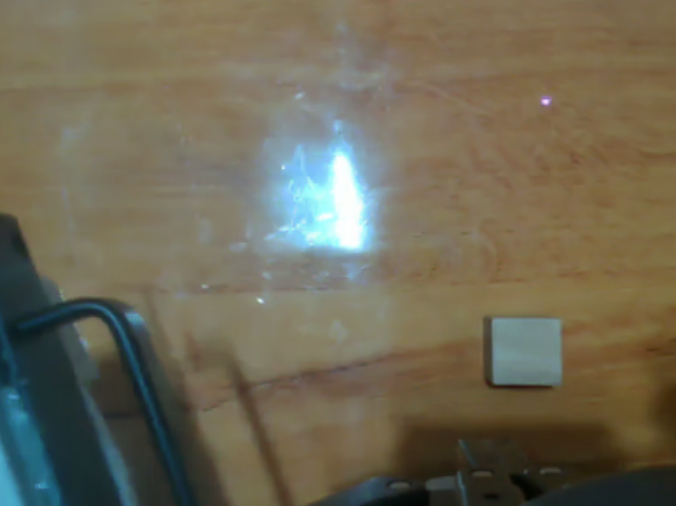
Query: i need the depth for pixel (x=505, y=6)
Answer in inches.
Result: 15.1 inches.
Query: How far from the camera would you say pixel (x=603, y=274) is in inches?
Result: 14.7 inches.
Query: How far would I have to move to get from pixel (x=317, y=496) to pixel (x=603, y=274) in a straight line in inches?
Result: 6.7 inches.
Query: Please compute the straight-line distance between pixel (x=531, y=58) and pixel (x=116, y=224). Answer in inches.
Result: 8.5 inches.
